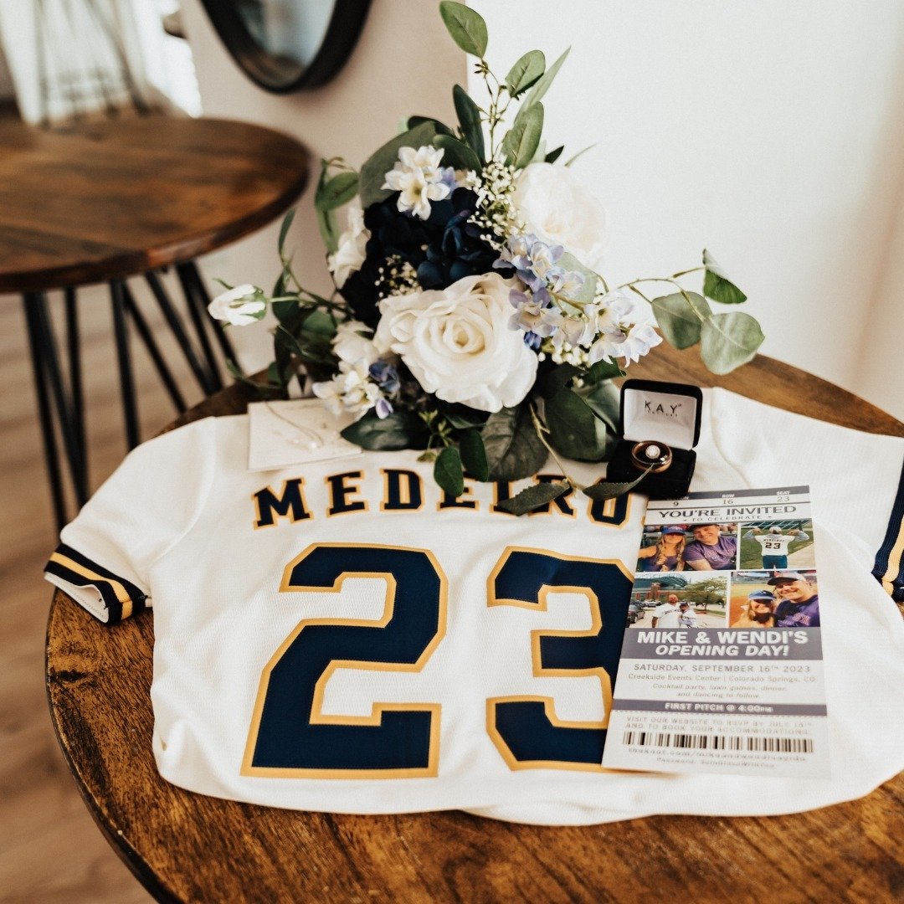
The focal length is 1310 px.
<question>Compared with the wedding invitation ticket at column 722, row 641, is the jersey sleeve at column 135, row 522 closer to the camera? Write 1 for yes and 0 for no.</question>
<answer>0</answer>
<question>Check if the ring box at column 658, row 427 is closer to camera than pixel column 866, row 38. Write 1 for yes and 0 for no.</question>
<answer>1</answer>
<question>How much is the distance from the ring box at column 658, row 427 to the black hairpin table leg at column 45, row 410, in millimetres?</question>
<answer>About 952 mm apart.</answer>
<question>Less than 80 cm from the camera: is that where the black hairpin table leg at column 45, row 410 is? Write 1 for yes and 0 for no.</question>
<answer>0</answer>
